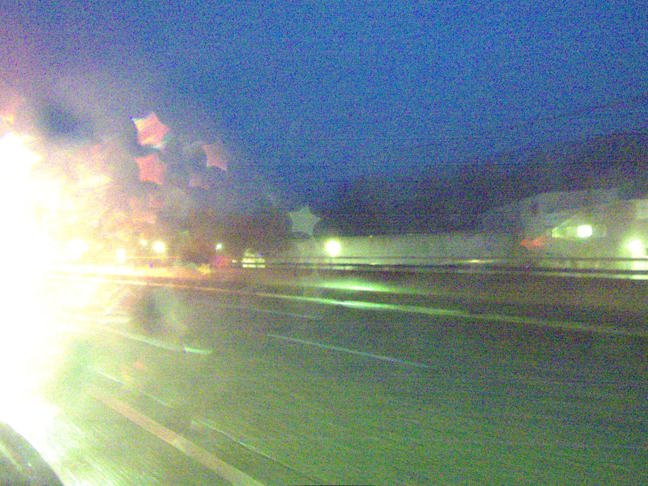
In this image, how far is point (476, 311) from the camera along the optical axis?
7.99 metres

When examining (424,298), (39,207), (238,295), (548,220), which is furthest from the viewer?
(548,220)

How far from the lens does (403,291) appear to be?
9178mm

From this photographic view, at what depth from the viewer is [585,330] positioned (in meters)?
16.8

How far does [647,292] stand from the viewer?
20.3ft

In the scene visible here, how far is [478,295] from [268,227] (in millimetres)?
46173

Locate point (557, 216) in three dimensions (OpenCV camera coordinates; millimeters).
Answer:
(30661, -3408, 51946)

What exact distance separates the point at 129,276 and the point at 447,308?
15.3 metres

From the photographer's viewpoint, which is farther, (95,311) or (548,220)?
(548,220)

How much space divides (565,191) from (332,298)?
192 feet

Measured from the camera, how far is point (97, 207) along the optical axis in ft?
105

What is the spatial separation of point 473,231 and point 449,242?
14.7ft

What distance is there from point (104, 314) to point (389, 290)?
268 inches

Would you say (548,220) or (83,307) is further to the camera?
(548,220)

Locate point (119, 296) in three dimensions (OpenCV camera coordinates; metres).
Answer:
(-6.84, 1.74, 13.76)

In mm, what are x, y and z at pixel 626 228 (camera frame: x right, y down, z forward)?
(26700, -1217, 34828)

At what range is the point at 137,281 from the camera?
17.8 meters

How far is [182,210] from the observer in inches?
1520

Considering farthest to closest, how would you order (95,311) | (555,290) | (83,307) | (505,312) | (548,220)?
(548,220)
(83,307)
(95,311)
(505,312)
(555,290)

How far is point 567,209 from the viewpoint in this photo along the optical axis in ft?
159

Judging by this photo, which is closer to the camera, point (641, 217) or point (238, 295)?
point (238, 295)

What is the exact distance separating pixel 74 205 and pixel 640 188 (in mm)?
45859

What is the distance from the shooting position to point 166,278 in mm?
16523
